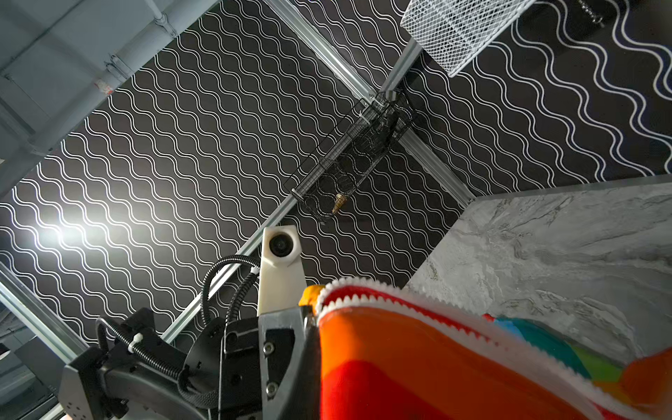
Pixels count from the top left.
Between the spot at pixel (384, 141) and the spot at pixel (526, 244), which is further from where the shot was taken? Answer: Of the spot at pixel (526, 244) and the spot at pixel (384, 141), the more remote from the camera is the spot at pixel (384, 141).
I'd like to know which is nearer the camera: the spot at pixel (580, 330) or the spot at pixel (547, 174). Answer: Comparing the spot at pixel (580, 330) and the spot at pixel (547, 174), the smaller distance from the camera belongs to the spot at pixel (580, 330).
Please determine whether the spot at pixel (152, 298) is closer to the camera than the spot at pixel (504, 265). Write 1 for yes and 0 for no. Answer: 0
